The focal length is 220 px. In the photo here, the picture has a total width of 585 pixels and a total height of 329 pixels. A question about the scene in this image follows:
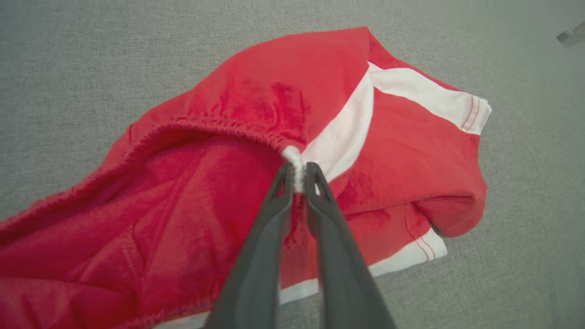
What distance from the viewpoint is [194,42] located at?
186mm

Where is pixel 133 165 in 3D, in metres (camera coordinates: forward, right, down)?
(0.125, -0.090, 0.005)

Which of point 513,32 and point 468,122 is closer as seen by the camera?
point 468,122

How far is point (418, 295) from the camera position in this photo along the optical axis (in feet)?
0.496

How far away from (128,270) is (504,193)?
29.0 cm

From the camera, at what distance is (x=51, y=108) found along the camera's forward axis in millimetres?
143

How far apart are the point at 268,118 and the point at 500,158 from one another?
232 mm

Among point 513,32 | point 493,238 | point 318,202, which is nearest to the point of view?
point 318,202

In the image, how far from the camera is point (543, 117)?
0.255 m

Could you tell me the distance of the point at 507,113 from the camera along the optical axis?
0.781 feet

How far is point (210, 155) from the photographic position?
4.60 inches

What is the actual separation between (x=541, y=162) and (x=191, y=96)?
337mm

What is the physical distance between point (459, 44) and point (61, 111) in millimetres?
398

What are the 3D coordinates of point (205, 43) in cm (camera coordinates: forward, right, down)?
(18.8, -7.4, -9.7)

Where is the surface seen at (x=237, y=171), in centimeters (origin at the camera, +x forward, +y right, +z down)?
(11.5, -2.8, 0.7)

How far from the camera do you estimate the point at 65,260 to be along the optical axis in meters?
0.111

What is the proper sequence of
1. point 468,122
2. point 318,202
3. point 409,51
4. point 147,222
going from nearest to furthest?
point 318,202, point 147,222, point 468,122, point 409,51

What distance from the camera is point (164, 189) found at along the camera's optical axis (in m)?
0.123

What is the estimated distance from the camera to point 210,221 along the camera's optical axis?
10.6 centimetres

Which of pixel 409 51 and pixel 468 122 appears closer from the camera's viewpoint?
pixel 468 122

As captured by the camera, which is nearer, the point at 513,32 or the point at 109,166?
the point at 109,166
